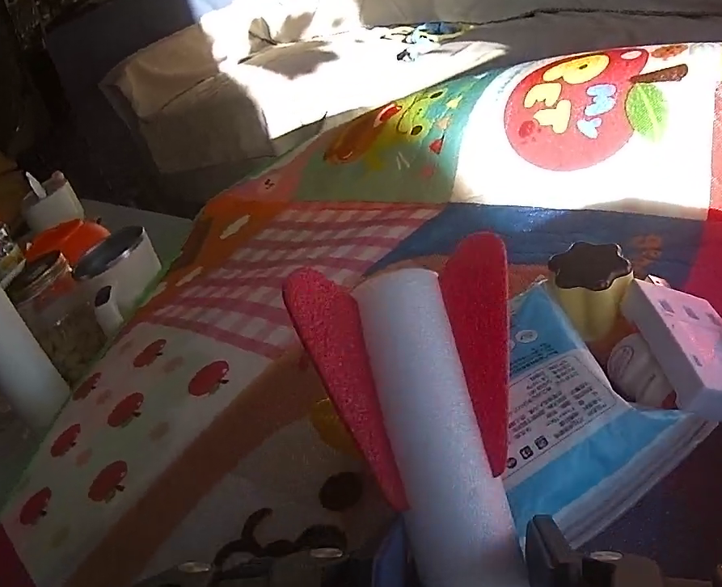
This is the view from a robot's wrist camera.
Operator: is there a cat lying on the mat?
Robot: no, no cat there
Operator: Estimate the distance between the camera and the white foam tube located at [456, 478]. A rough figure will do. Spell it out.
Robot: Twelve centimetres.
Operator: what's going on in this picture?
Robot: a gripper is by a white tube with red fins, above a colorful patterned mat with a few items on it and a pale sofa-like seat behind.
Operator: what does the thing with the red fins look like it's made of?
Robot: foam
